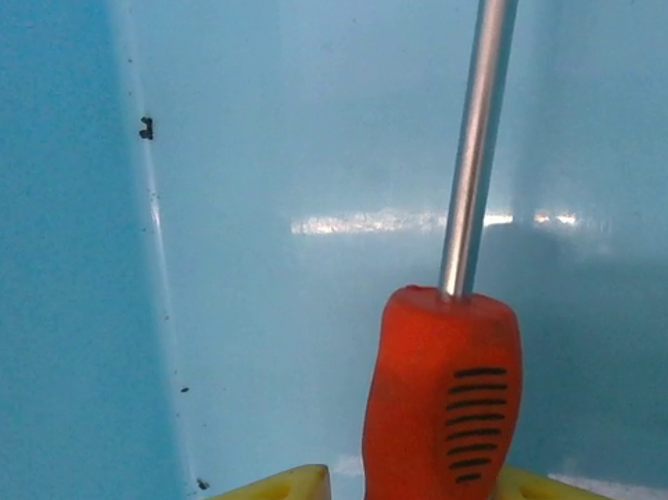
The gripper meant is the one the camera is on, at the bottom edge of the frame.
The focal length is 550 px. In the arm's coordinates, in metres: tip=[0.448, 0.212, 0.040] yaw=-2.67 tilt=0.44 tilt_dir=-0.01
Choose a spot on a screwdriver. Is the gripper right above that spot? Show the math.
Screwdriver: pixel (435, 420)
Where the gripper would land: (404, 491)
Error right in the picture ≈ 0.010 m
Error up in the picture ≈ 0.024 m
Picture right, in the arm's axes = (cos(yaw), sin(yaw)) = (cos(-2.67), sin(-2.67)) = (-0.891, -0.454)
Picture up, in the arm's axes = (-sin(yaw), cos(yaw)) = (0.454, -0.891)
Move = error right × picture right + error up × picture up = 0.010 × (-0.891, -0.454) + 0.024 × (0.454, -0.891) = (0.002, -0.026) m
New position = tip + move = (0.448, 0.212) + (0.002, -0.026) = (0.450, 0.186) m
Length of the move = √(0.002² + (-0.026)²) = 0.026 m
Lined up (within 0.02 m)? 0.026 ≥ 0.02, so no
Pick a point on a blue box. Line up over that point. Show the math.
Blue box: pixel (236, 157)
Where the gripper would land: (404, 491)
Error right in the picture ≈ -0.047 m
Error up in the picture ≈ 0.055 m
Picture right, in the arm's axes = (cos(yaw), sin(yaw)) = (cos(-2.67), sin(-2.67)) = (-0.891, -0.454)
Picture up, in the arm's axes = (-sin(yaw), cos(yaw)) = (0.454, -0.891)
Move = error right × picture right + error up × picture up = -0.047 × (-0.891, -0.454) + 0.055 × (0.454, -0.891) = (0.067, -0.028) m
New position = tip + move = (0.448, 0.212) + (0.067, -0.028) = (0.515, 0.184) m
Length of the move = √(0.067² + (-0.028)²) = 0.073 m
Lined up to begin with (within 0.02 m)? 0.073 ≥ 0.02, so no
